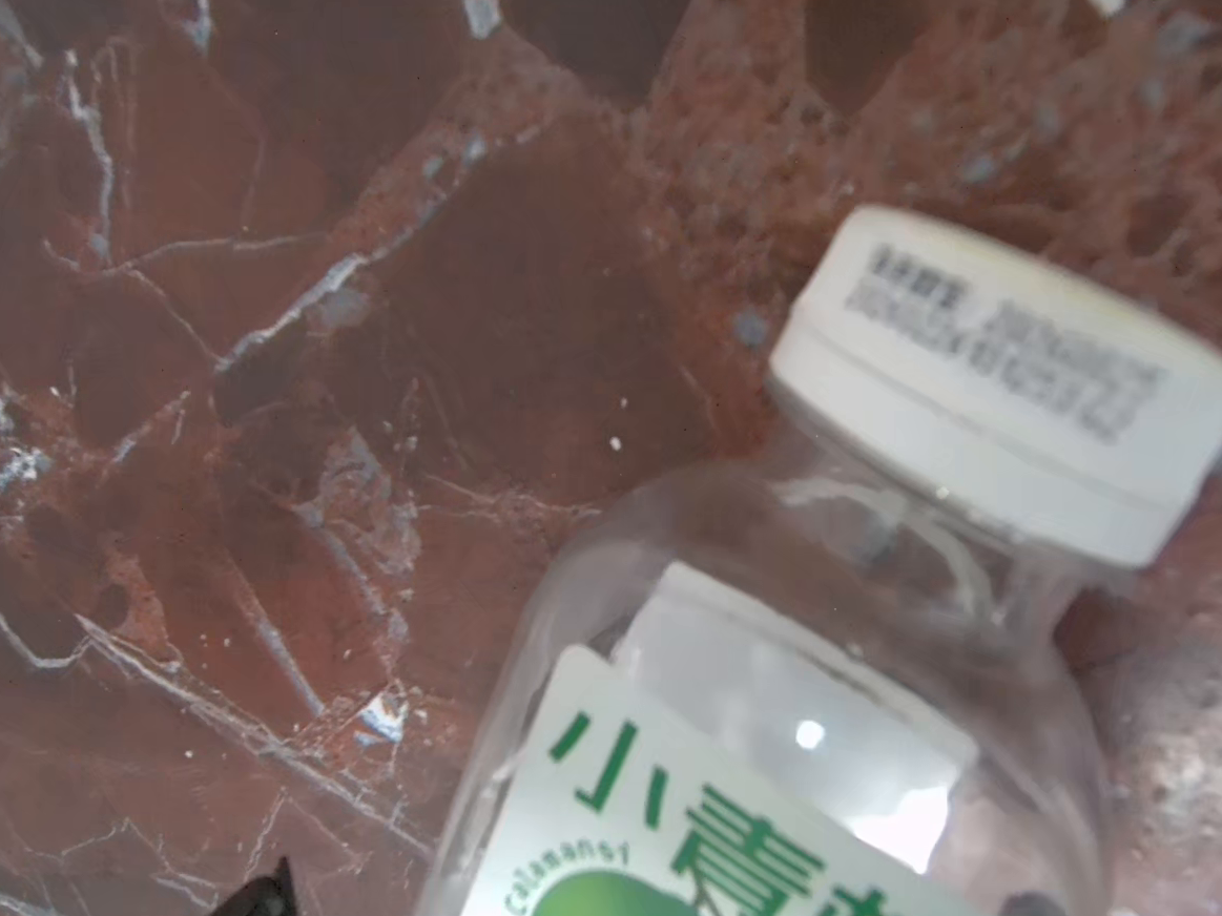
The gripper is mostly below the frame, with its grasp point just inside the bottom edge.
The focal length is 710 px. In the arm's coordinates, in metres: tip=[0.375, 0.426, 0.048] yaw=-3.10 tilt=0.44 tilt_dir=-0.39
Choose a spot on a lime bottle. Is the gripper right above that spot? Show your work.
Lime bottle: at (769, 886)
Spot straight below the gripper: (626, 914)
Error right in the image: about 0.020 m
Error up in the image: about 0.019 m
Image right, in the arm's axes = (cos(yaw), sin(yaw)) = (cos(-3.10), sin(-3.10)) = (-0.999, -0.042)
Image up, in the arm's axes = (-sin(yaw), cos(yaw)) = (0.042, -0.999)
Move = error right * image right + error up * image up = 0.020 * (-0.999, -0.042) + 0.019 * (0.042, -0.999) = (-0.019, -0.020) m
Target = tip + move = (0.375, 0.426) + (-0.019, -0.020) = (0.356, 0.406) m
Length of the move = sqrt((-0.019)^2 + (-0.020)^2) = 0.028 m
Lined up (within 0.02 m)? 0.028 >= 0.02, so no
